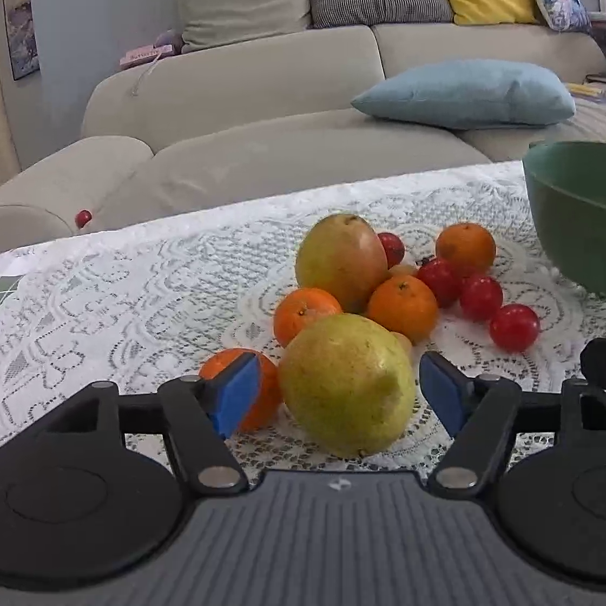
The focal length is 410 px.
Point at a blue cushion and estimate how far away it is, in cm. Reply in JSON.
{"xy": [467, 94], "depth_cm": 70.2}
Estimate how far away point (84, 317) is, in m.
0.318
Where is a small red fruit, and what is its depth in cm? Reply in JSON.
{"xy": [440, 277], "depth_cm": 26.6}
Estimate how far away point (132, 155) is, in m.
0.954
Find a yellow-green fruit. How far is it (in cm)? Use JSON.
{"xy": [347, 380], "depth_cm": 16.0}
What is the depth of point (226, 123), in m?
1.120
